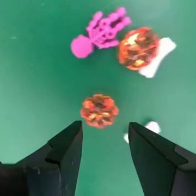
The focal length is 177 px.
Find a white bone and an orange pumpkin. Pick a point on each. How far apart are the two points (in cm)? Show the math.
White bone: at (160, 53), depth ≈ 9.5 cm
Orange pumpkin: at (99, 110), depth ≈ 10.5 cm
Gap across the image ≈ 4.6 cm
Depth gap = 10.5 - 9.5 = 1.0 cm
Distance = √(gap across the image² + depth gap²) = √(4.6² + 1.0²) = 4.7 cm
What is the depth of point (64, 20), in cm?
9.2
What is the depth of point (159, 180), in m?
0.069
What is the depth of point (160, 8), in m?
0.090
